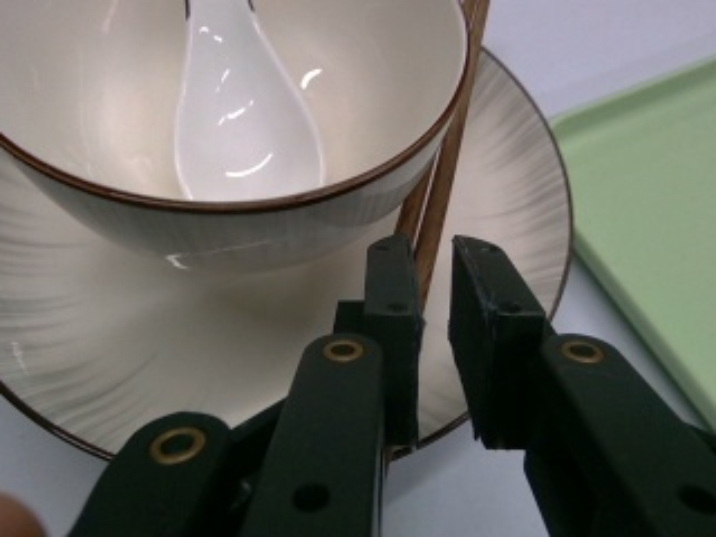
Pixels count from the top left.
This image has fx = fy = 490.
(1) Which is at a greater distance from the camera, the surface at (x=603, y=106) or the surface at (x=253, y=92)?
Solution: surface at (x=603, y=106)
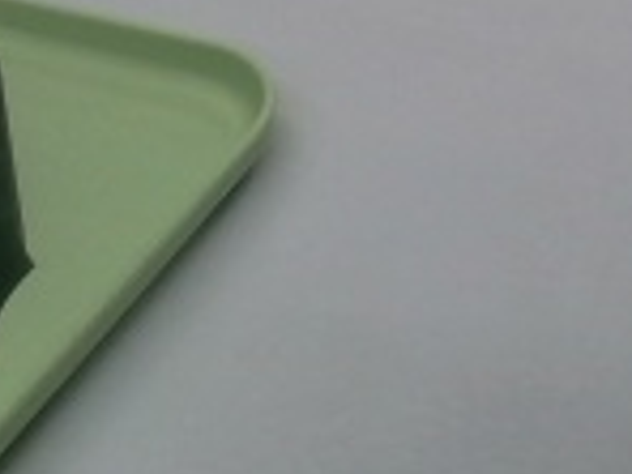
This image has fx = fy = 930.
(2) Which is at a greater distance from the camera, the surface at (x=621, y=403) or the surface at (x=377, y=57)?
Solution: surface at (x=377, y=57)
